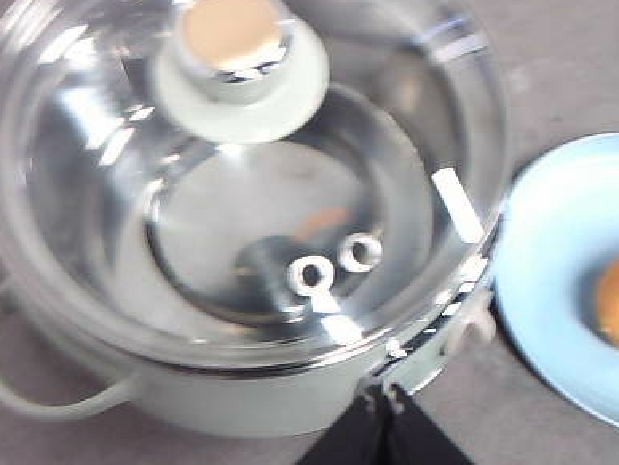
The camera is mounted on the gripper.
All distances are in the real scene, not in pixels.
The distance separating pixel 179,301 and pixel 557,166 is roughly 10 inches.
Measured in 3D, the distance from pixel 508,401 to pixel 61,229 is 10 inches.
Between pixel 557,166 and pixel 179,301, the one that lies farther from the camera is pixel 557,166.
